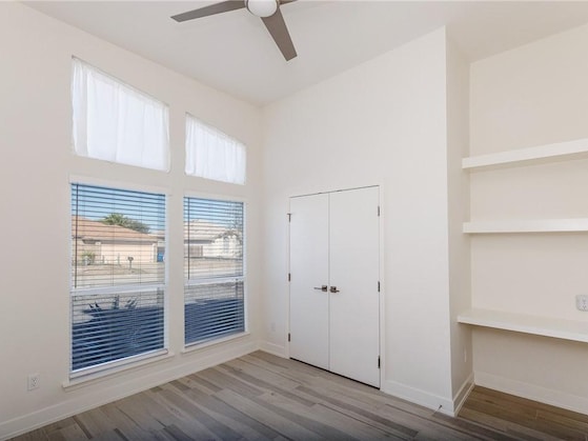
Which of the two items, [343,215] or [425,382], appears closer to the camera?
[425,382]

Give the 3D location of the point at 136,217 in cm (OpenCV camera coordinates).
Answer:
(-166, -3, 328)

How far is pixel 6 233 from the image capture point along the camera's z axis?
247 cm

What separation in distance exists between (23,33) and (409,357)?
4.46 metres

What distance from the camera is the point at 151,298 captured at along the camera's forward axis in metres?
3.40

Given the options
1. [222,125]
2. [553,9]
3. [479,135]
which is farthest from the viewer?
[222,125]

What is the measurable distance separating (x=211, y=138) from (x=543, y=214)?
3.73m

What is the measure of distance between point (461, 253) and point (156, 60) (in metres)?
3.80

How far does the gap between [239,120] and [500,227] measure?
11.1ft

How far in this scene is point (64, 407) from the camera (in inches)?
106

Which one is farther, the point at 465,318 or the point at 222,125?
the point at 222,125

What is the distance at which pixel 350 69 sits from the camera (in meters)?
3.61

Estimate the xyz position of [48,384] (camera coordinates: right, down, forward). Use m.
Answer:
(-2.07, 1.39, 2.64)

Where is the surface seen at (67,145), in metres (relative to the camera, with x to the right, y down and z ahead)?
(-2.04, -0.67, 2.82)

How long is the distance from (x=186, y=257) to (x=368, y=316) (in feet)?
7.14

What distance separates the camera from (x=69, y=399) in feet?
8.98

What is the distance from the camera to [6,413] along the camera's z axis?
7.94 ft

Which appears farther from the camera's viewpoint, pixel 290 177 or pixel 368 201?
pixel 290 177

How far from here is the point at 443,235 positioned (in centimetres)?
286

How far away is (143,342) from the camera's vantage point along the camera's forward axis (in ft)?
10.8

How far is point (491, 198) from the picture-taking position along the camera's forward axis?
10.8 feet

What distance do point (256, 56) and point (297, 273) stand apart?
2.58 m

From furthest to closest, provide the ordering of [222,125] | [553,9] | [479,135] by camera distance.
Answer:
[222,125]
[479,135]
[553,9]
